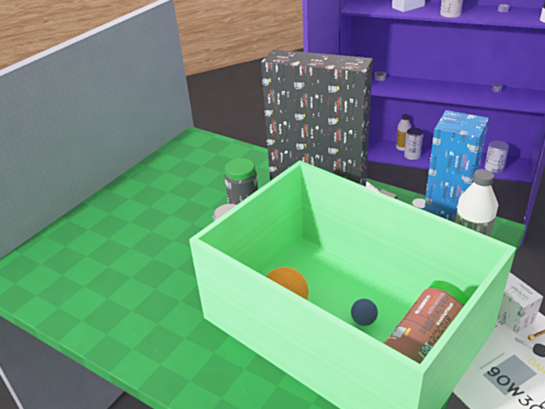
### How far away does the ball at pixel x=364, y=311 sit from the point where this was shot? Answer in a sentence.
It's roughly 0.875 m from the lens.

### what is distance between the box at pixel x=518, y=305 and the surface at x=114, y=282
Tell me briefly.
About 0.673 m apart.

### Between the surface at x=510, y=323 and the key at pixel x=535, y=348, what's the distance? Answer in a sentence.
It's about 0.050 m.

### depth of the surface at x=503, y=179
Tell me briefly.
Roughly 2.218 m.

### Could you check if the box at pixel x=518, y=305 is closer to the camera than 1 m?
Yes

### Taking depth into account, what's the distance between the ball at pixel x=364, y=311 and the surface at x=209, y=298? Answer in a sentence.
I'd say 0.240 m.

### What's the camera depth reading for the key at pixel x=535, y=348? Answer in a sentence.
I'd estimate 0.847 m.

